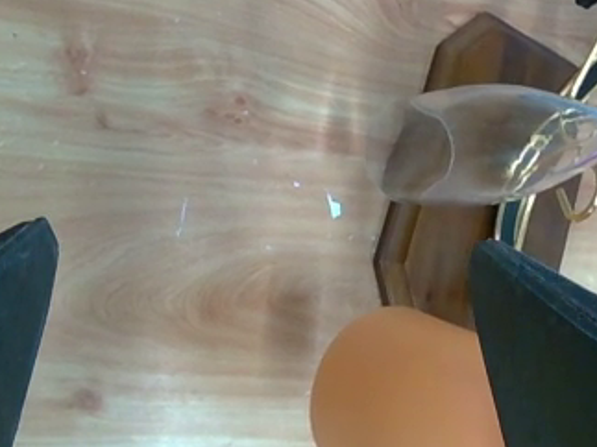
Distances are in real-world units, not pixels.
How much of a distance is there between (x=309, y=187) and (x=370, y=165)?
0.044 m

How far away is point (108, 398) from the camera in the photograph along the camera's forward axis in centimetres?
37.2

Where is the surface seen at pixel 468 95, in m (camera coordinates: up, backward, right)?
(0.057, -0.317, 0.074)

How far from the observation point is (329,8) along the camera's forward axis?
0.426 metres

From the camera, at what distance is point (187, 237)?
390mm

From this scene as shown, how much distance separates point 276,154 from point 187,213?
63mm

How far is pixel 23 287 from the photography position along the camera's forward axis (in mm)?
131

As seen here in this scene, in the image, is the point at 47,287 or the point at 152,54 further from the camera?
the point at 152,54

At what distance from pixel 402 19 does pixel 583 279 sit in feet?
0.750

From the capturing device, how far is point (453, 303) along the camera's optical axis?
0.461 m

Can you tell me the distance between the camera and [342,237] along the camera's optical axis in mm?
434

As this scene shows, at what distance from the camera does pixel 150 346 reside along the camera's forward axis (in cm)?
38.2

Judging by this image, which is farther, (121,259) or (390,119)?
(390,119)

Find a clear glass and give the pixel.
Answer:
[490, 144]

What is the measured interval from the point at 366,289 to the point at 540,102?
0.614 feet

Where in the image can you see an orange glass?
(416, 420)

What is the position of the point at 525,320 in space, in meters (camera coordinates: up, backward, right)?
(-0.016, -0.121, 0.037)

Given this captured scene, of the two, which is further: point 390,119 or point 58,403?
point 390,119

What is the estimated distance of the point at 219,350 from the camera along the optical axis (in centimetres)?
40.0
